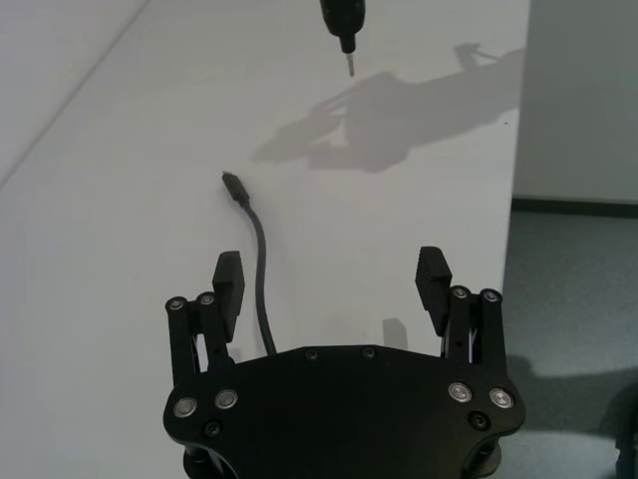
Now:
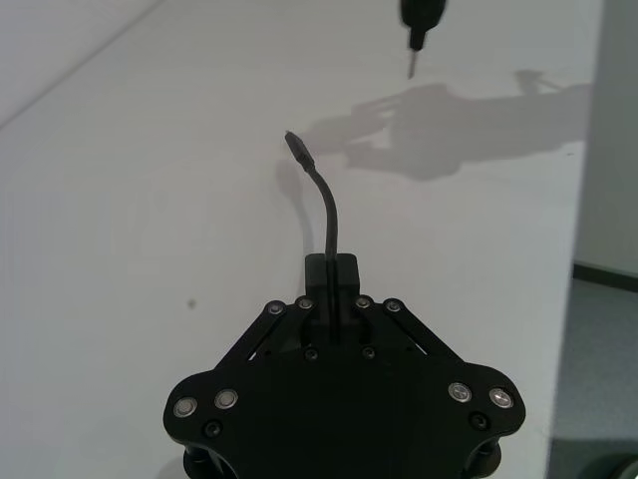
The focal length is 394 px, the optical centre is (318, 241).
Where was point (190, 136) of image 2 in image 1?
[169, 162]
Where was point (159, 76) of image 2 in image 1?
[133, 107]
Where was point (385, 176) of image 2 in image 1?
[343, 172]
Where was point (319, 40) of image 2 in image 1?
[273, 45]
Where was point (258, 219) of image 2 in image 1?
[237, 231]
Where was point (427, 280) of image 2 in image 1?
[386, 264]
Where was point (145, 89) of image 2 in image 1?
[121, 122]
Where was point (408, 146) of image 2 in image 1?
[361, 139]
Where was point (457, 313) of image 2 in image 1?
[412, 289]
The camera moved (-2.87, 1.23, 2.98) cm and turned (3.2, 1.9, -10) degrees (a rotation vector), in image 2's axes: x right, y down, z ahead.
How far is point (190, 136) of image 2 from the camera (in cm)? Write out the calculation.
Same point in image 1: (169, 162)
Lens distortion: small
Without the rotation = (169, 162) rotated by (-3.2, -1.9, 10) degrees = (170, 158)
Shift in y = 158 - 136 = 22 px
Pixels from centre = 158 - 241 = -83 px
Depth = (focal length * move down - pixels from centre * move ahead) / shift = (394 * 1.23 - (-83) * 2.98) / 22 = (484.62 - (-247.34)) / 22 = 731.96 / 22 = 33.3 cm
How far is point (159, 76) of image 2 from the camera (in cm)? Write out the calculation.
Same point in image 1: (133, 107)
Lens distortion: small
Without the rotation = (133, 107) rotated by (-3.2, -1.9, 10) degrees = (145, 98)
Shift in y = 98 - 76 = 22 px
Pixels from centre = 98 - 241 = -143 px
Depth = (focal length * move down - pixels from centre * move ahead) / shift = (394 * 1.23 - (-143) * 2.98) / 22 = (484.62 - (-426.14)) / 22 = 910.76 / 22 = 41.4 cm
